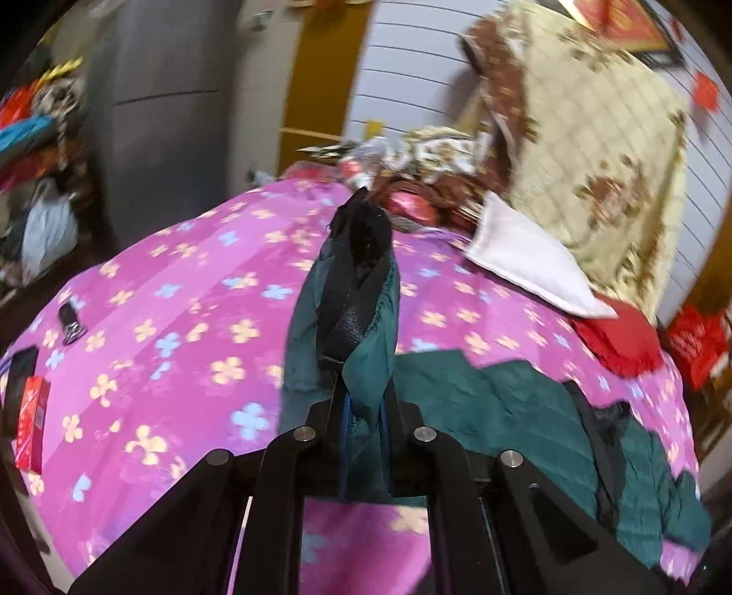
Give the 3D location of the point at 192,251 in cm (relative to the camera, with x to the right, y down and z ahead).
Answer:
(-31.6, -10.1, 43.7)

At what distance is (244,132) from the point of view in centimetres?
118.9

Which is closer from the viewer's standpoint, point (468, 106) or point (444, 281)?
point (444, 281)

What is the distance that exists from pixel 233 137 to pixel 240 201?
40.96 inches

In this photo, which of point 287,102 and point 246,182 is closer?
point 287,102

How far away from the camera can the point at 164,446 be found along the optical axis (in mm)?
202

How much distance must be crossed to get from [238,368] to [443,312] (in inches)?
13.01

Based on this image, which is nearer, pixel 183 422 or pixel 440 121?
pixel 183 422

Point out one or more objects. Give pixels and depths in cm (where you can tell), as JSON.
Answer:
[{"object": "sheet", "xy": [182, 320], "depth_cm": 32.8}, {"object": "red box", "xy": [32, 412]}]

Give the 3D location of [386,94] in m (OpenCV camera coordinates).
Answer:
(0.081, -0.838, 0.877)

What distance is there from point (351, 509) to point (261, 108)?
5.091 ft

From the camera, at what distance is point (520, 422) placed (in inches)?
10.74

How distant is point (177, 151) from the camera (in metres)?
1.003

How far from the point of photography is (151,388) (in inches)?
9.51

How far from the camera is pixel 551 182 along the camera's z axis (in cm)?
72.1

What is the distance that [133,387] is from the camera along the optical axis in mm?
233

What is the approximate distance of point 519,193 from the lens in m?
0.786

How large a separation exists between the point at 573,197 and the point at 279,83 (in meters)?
1.333
